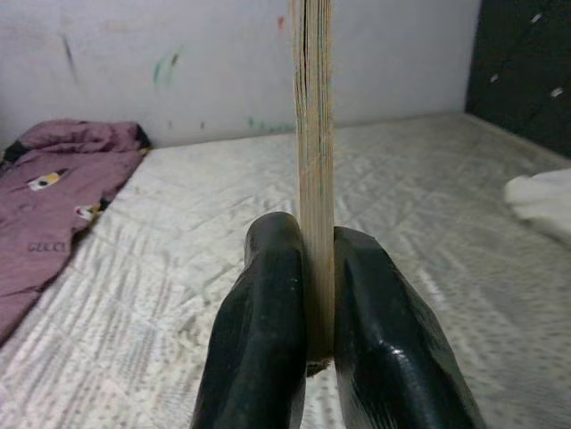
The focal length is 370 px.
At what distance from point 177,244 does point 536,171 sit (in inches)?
37.04

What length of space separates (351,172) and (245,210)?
33.7cm

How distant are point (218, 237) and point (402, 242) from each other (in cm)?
39.8

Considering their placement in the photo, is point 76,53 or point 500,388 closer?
point 500,388

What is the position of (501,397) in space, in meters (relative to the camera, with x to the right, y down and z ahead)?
(0.266, 0.228, 0.446)

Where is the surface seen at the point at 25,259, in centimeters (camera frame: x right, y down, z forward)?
(-56.9, 10.1, 78.2)

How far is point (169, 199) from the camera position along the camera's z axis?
996mm

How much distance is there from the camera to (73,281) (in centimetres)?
72.7

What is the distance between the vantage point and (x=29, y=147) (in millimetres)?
1275

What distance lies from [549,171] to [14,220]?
1402mm

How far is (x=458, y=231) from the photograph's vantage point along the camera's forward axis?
756mm

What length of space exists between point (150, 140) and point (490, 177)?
116.1 centimetres

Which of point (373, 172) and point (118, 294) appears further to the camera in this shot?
point (373, 172)

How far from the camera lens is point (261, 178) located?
1.05 meters

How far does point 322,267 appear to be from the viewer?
0.259ft

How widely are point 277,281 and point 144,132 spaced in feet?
4.58

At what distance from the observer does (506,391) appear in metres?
0.45

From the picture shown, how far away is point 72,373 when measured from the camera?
53.8cm

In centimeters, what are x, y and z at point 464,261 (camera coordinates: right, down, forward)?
(33.2, 9.0, 67.5)

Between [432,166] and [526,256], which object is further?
[432,166]

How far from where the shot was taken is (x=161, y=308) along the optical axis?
25.03 inches

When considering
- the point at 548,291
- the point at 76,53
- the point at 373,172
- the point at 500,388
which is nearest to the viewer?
the point at 500,388

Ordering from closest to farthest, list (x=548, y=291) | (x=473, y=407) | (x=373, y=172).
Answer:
(x=473, y=407)
(x=548, y=291)
(x=373, y=172)
